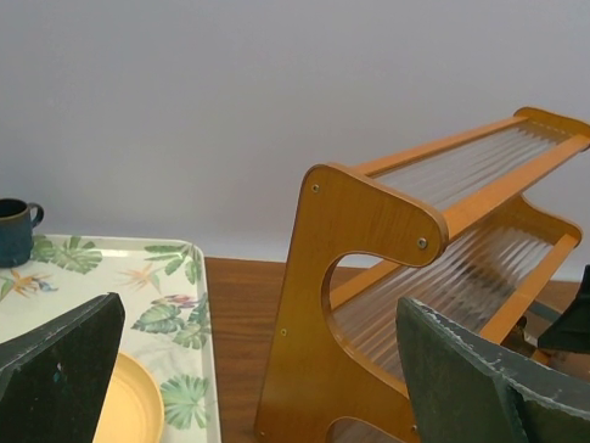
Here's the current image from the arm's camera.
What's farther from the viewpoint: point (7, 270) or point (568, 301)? point (568, 301)
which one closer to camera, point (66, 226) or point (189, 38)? point (189, 38)
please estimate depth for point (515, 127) 24.3 inches
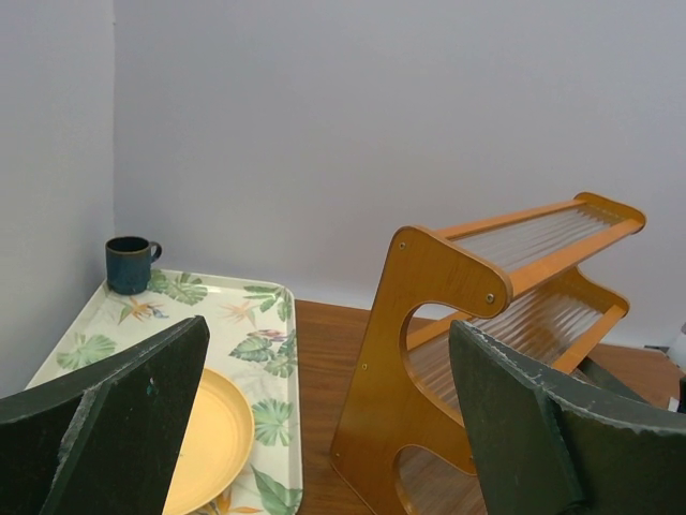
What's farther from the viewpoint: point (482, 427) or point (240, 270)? point (240, 270)
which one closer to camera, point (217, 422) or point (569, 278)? point (217, 422)
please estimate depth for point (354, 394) 16.8 inches
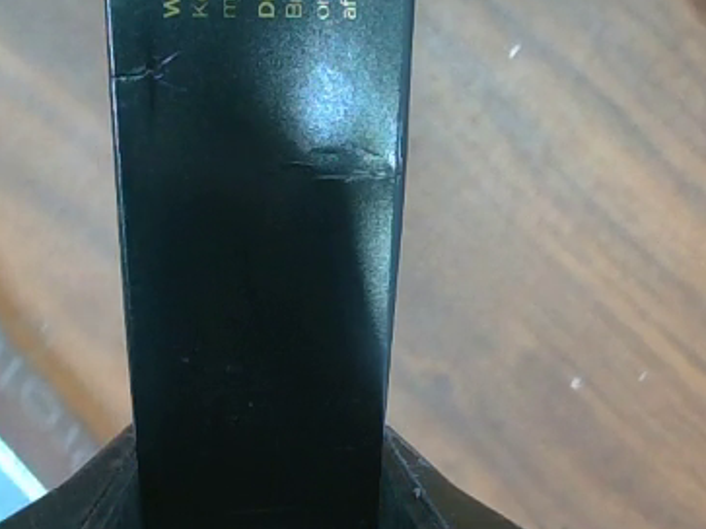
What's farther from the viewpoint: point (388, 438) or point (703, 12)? point (703, 12)
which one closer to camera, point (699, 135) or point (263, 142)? point (263, 142)
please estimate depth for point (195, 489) 4.6 inches
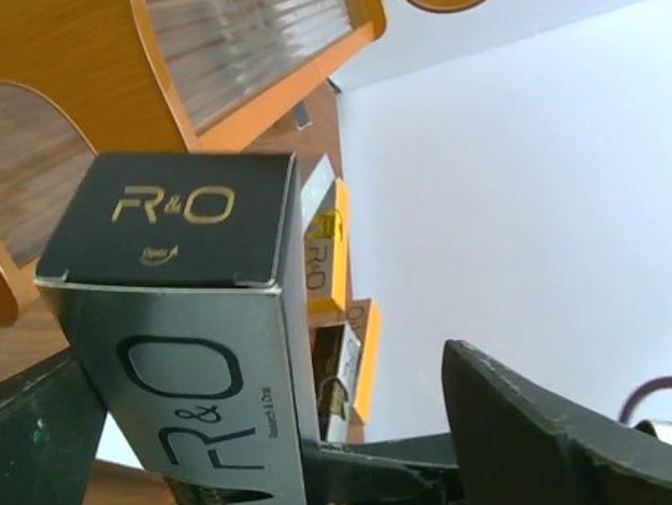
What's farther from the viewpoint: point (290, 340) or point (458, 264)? point (458, 264)
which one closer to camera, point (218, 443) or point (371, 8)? point (218, 443)
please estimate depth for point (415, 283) 36.7 inches
